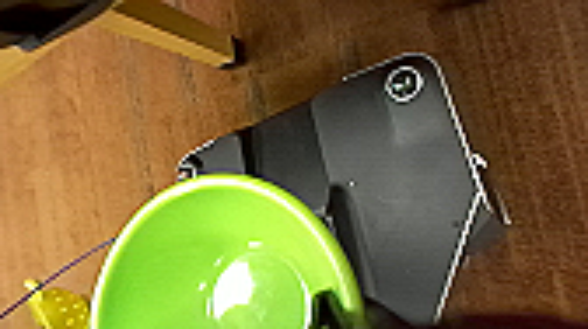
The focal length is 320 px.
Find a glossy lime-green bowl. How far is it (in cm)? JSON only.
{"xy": [222, 271], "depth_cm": 18.2}
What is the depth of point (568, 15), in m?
0.613
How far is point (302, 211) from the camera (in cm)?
16.6
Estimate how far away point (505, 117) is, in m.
0.666
